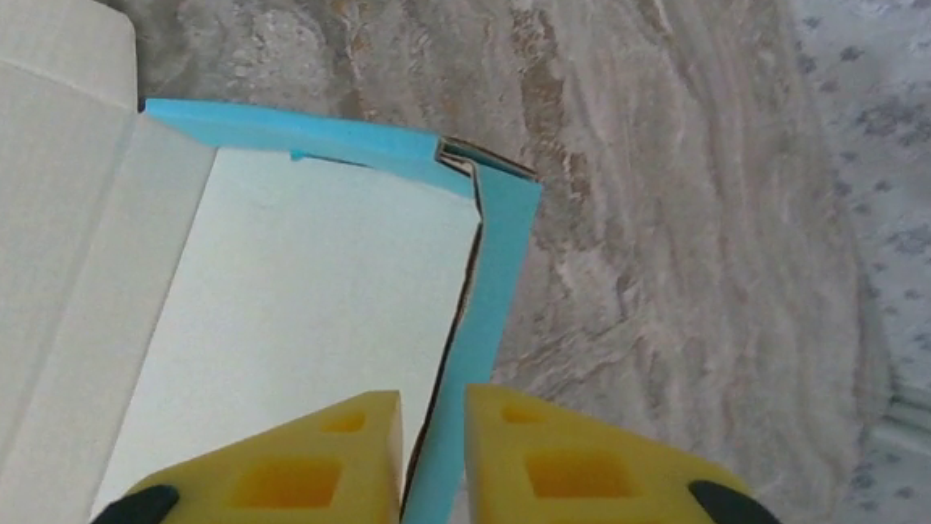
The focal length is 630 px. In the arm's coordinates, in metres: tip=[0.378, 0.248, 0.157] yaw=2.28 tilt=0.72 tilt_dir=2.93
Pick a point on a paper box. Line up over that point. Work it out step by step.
Paper box: pixel (146, 288)
Spot straight below the gripper: (274, 325)
Error right in the image ≈ -0.016 m
Error up in the image ≈ 0.000 m
Image right, in the arm's axes = (cos(yaw), sin(yaw)) = (cos(2.28), sin(2.28)) = (-0.651, 0.759)
Image up, in the arm's axes = (-sin(yaw), cos(yaw)) = (-0.759, -0.651)
Move = error right × image right + error up × image up = -0.016 × (-0.651, 0.759) + 0.000 × (-0.759, -0.651) = (0.010, -0.012) m
Goal = tip + move = (0.378, 0.248) + (0.010, -0.012) = (0.388, 0.236) m
Length of the move = √(0.010² + (-0.012)²) = 0.016 m
Lined up to begin with (within 0.02 m)? 0.016 < 0.02, so yes
